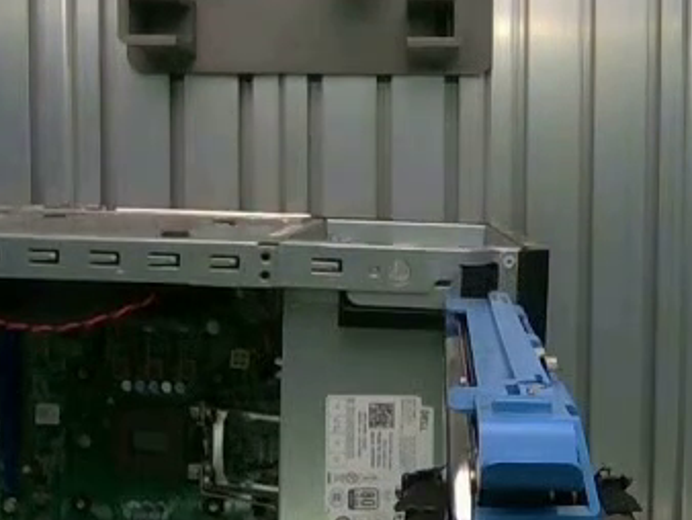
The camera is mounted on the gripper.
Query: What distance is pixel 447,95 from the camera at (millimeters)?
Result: 468 millimeters
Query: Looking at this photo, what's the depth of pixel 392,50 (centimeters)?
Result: 45.9 centimeters
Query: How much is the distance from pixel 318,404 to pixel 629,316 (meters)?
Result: 0.228 meters
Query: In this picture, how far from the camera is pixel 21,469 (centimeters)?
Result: 48.7 centimeters
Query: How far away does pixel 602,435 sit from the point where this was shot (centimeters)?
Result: 47.6 centimeters
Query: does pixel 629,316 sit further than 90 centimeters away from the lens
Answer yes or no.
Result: No
